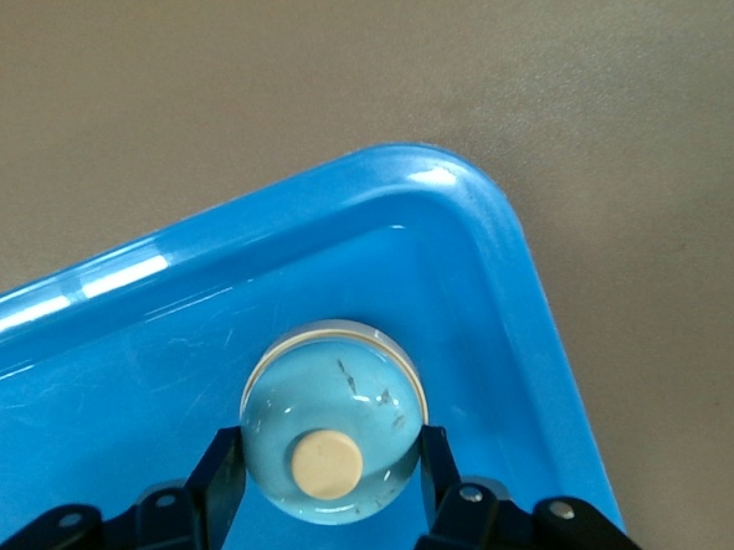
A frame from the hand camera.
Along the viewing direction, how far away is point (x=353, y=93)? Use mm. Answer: Roughly 165 millimetres.
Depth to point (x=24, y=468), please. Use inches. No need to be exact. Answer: Roughly 7 inches.
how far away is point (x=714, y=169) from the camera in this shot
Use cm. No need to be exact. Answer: Roughly 17 centimetres.
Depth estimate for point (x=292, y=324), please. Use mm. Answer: Roughly 169 millimetres.
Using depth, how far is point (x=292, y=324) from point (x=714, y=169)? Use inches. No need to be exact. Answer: Roughly 6 inches.
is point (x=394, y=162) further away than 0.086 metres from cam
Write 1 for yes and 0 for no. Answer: 1
